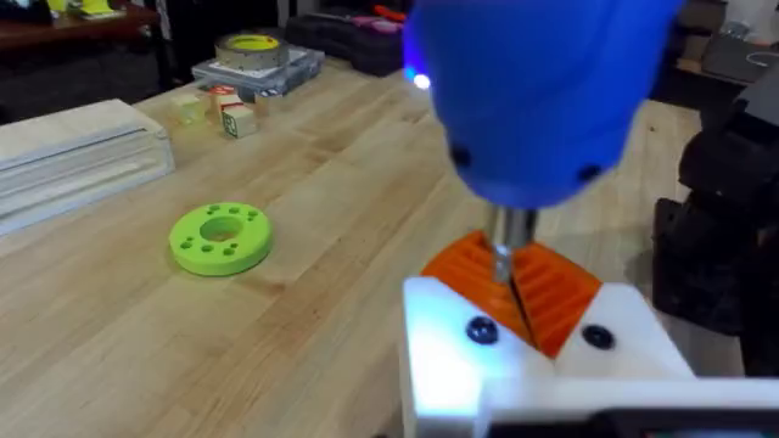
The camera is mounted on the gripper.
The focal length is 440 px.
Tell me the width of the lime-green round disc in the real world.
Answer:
roughly 0.086 meters
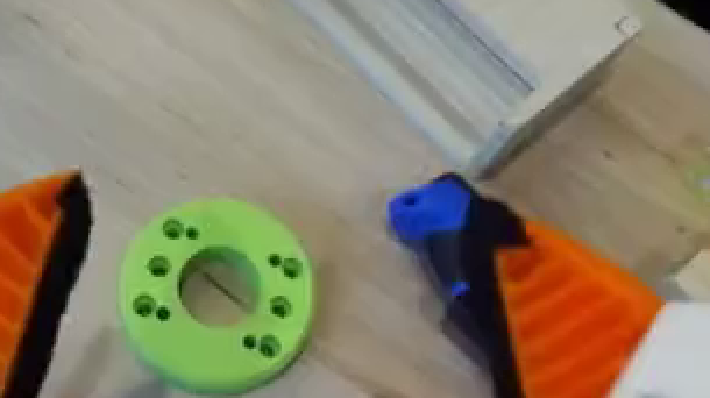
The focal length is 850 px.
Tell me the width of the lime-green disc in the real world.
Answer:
roughly 0.085 meters
